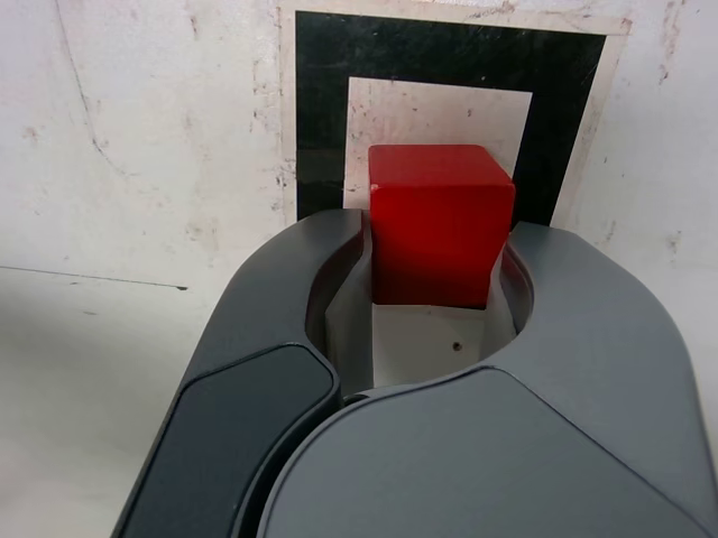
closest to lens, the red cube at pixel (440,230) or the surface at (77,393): the red cube at pixel (440,230)
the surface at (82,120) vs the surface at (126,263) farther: the surface at (126,263)
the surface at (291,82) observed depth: 5.8 in
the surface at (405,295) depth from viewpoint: 4.9 in
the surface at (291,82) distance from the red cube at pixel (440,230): 3.0 in
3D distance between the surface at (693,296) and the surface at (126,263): 9.3 in
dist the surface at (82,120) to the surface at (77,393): 6.1 in
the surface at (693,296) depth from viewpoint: 6.8 in
